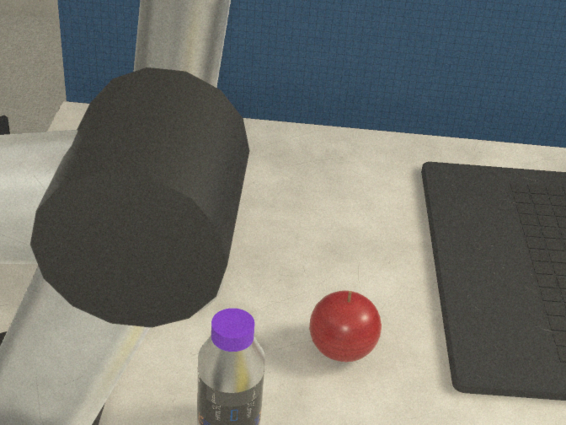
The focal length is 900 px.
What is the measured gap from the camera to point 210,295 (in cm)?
35.0

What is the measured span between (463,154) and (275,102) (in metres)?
0.237

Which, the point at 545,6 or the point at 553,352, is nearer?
the point at 553,352

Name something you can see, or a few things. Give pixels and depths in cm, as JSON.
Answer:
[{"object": "bottle", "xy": [231, 372], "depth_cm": 62.5}, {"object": "laptop", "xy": [554, 280], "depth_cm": 83.8}]

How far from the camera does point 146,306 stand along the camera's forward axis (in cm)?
35.6

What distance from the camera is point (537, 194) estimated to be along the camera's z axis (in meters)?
0.951

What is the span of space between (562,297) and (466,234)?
0.376ft

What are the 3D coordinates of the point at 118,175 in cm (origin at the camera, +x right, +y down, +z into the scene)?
(-5.8, -1.3, 32.0)

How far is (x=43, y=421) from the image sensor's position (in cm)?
42.0

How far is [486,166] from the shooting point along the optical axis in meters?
0.989

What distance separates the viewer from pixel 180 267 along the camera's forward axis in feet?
1.125

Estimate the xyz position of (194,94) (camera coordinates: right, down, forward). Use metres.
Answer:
(-0.036, -0.049, 0.375)

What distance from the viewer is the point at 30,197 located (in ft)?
1.188

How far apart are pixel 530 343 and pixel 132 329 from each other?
0.471m

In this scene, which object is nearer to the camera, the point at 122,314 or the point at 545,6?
the point at 122,314

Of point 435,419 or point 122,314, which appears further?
point 435,419

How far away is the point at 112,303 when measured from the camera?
1.169 ft

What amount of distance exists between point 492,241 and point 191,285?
584 mm
